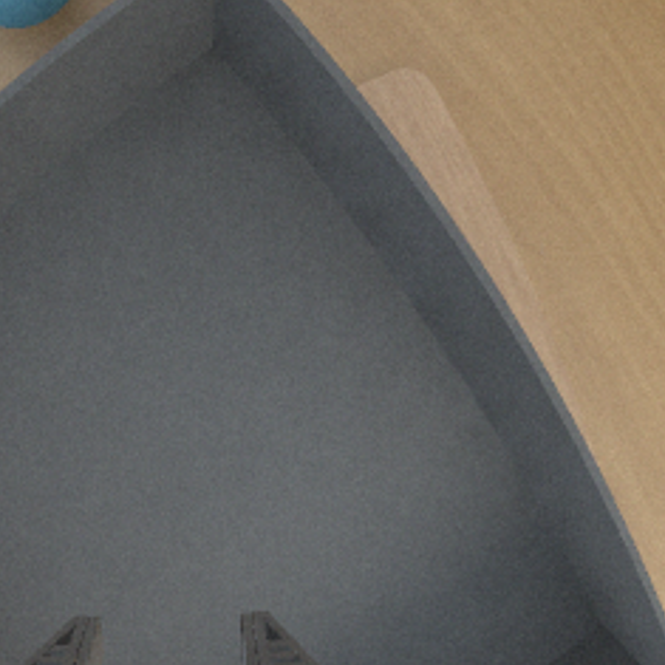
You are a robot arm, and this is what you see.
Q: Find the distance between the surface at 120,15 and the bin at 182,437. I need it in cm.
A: 14.9 cm
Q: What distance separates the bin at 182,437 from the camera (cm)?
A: 24.1 cm
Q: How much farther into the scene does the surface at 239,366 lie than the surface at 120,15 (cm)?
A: 9.5 cm
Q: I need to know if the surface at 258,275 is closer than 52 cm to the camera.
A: Yep
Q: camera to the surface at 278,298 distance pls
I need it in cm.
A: 24.2 cm
